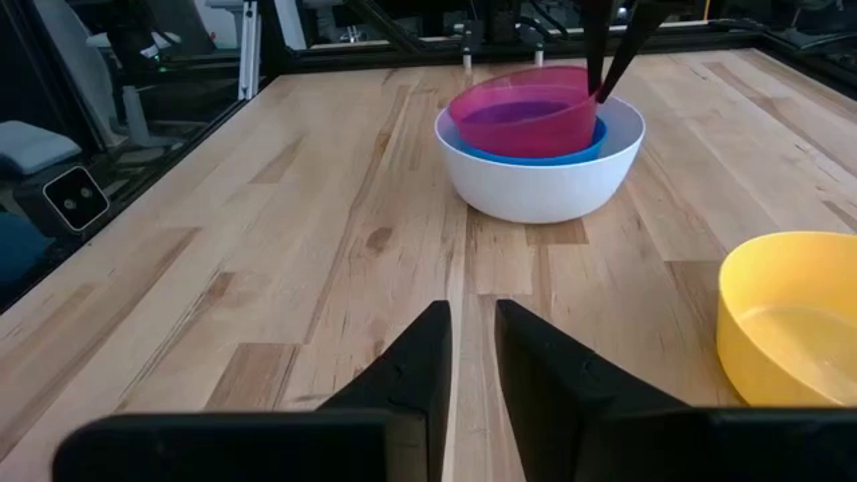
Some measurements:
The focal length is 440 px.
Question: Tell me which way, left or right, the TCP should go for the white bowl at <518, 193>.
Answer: Should be right.

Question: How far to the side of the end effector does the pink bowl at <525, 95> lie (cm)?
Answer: Around 7.4 cm right.

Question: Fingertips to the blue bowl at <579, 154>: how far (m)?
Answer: 0.243 m, roughly.

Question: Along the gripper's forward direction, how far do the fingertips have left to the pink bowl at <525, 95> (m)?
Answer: 0.320 m from the fingertips.

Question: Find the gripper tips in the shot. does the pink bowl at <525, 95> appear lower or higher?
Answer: In the shot, the pink bowl at <525, 95> appears higher than the gripper tips.

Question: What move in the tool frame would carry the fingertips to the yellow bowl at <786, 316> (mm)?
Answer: The gripper should go 191 mm right, 69 mm down and 118 mm forward.

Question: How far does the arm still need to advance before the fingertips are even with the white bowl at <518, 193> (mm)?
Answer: Something like 202 mm.

